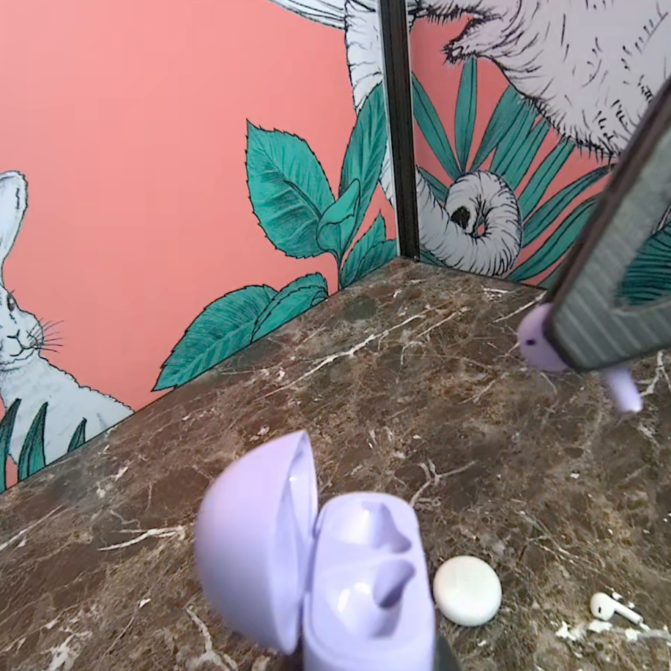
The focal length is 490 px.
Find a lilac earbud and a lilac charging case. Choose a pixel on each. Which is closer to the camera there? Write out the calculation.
Lilac earbud: at (538, 351), depth ≈ 12.3 cm
Lilac charging case: at (313, 580), depth ≈ 7.8 cm
Depths: 7.8 < 12.3
Closer to the camera: lilac charging case
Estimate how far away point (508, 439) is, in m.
0.508
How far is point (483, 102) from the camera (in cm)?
78.6
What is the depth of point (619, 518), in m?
0.414
